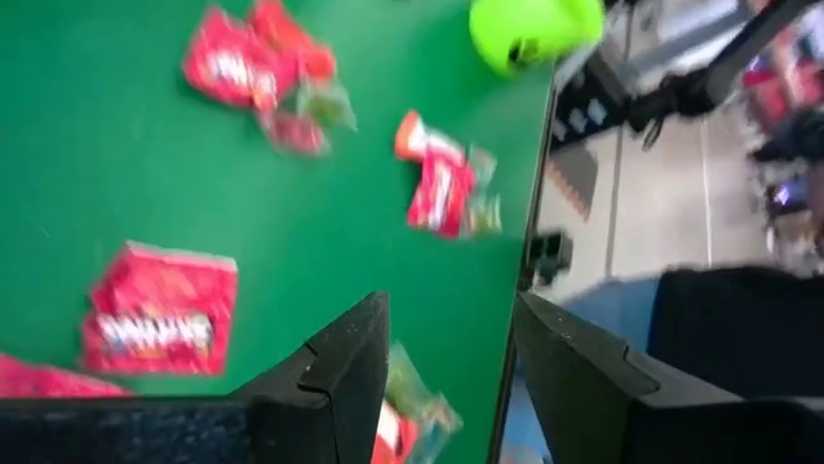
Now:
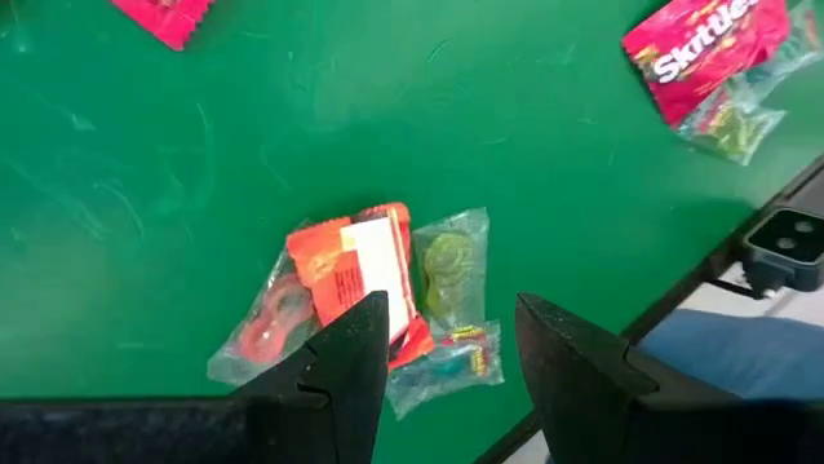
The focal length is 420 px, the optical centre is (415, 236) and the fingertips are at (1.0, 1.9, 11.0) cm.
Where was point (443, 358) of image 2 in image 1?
[426, 431]
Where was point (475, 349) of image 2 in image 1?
[438, 415]
